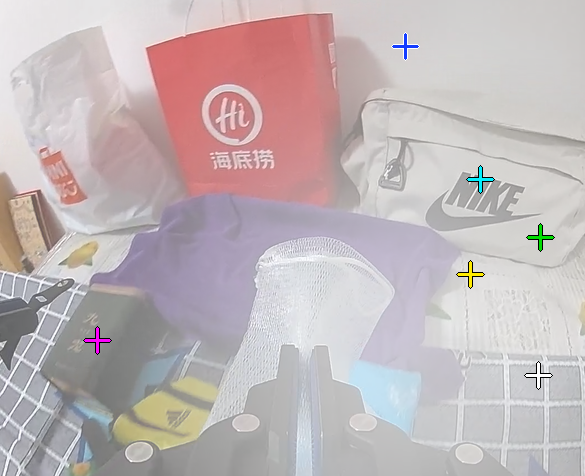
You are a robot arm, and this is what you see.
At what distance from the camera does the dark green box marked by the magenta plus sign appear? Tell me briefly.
Roughly 0.267 meters.

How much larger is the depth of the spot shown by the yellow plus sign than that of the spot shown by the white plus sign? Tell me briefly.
0.128 meters, approximately.

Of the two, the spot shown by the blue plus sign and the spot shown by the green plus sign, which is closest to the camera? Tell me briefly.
Pretty sure it's the spot shown by the green plus sign.

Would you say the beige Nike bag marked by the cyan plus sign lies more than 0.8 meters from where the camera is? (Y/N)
N.

